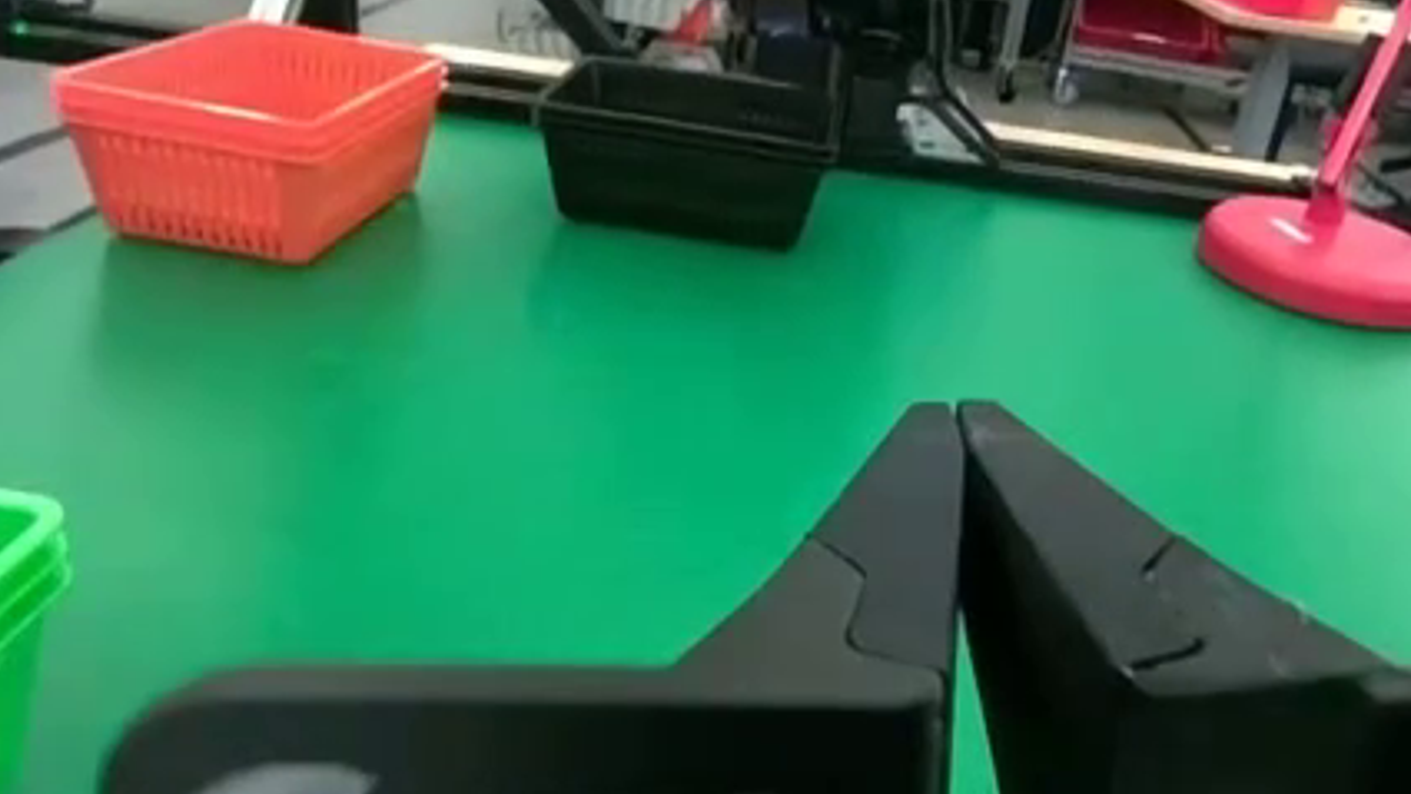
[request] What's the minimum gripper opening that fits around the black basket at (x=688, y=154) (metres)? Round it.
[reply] Roughly 0.14 m.
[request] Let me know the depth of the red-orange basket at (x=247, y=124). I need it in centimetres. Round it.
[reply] Roughly 43 cm.
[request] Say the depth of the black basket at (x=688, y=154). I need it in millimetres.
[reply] Roughly 530 mm.
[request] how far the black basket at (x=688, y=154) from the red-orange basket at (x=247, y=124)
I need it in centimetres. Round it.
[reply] Roughly 19 cm.
